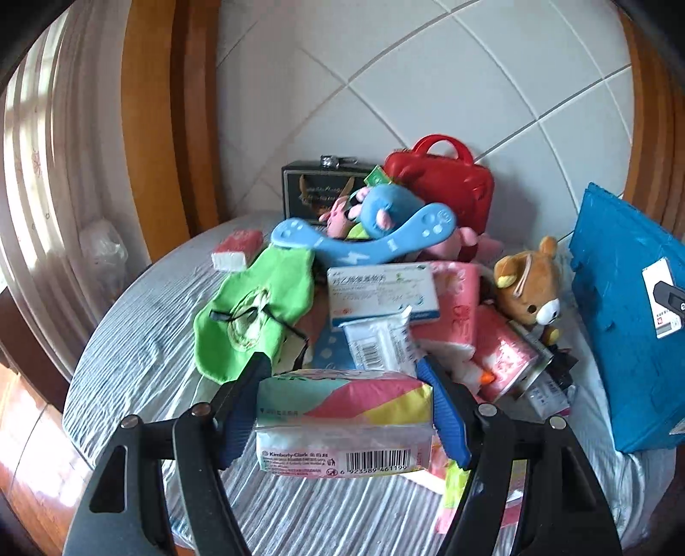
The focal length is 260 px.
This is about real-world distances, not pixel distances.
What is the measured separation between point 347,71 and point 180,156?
23.26 inches

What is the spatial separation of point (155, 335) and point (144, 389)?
11.9 centimetres

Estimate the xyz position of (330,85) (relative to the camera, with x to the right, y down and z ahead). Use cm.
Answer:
(-3.3, -59.3, 59.5)

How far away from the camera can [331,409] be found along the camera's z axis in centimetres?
8.9

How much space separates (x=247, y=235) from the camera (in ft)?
1.916

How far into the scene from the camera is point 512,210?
0.692 m

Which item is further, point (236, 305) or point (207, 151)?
point (207, 151)

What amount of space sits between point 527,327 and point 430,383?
33.4 centimetres

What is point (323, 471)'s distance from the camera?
0.259ft

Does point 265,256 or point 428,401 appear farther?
point 265,256

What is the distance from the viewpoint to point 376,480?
0.232 m

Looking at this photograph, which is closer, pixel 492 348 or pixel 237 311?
pixel 492 348

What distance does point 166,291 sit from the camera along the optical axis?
492 millimetres

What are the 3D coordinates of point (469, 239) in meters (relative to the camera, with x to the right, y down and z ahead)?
(0.201, -0.079, 0.373)

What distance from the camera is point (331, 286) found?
29.0 centimetres

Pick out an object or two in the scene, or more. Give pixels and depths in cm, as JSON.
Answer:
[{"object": "tissue pack", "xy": [343, 424], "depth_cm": 8.6}]

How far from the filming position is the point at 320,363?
27.0 centimetres

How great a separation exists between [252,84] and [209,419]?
0.912 meters
